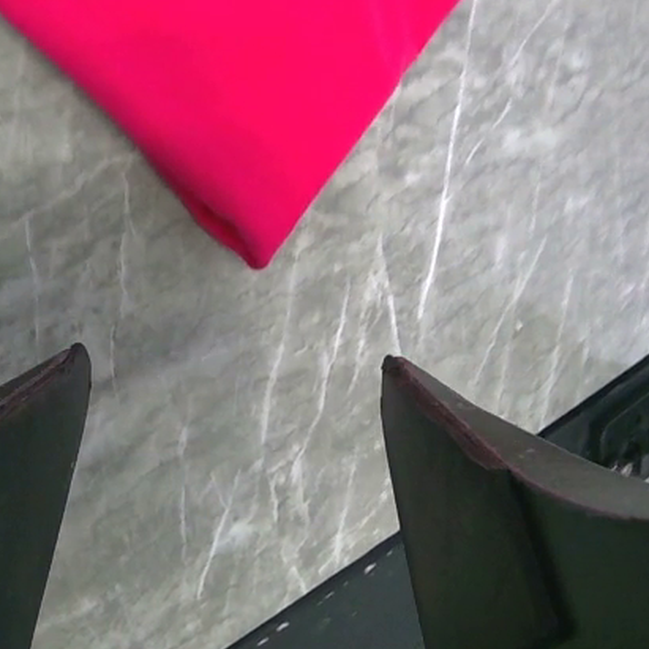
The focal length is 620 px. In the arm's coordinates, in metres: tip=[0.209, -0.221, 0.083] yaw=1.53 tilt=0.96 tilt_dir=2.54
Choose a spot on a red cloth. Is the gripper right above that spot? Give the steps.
Red cloth: pixel (245, 40)
Where the gripper would land: (115, 326)
Error right in the image ≈ 0.043 m
Error up in the image ≈ 0.097 m
Image right, in the arm's axes = (cos(yaw), sin(yaw)) = (cos(1.53), sin(1.53)) = (0.041, 0.999)
Image up, in the arm's axes = (-sin(yaw), cos(yaw)) = (-0.999, 0.041)
Move = error right × image right + error up × image up = 0.043 × (0.041, 0.999) + 0.097 × (-0.999, 0.041) = (-0.095, 0.047) m
Goal = tip + move = (0.209, -0.221) + (-0.095, 0.047) = (0.114, -0.174) m
Length of the move = √((-0.095)² + 0.047²) = 0.106 m
Lined up (within 0.02 m)? 0.106 ≥ 0.02, so no
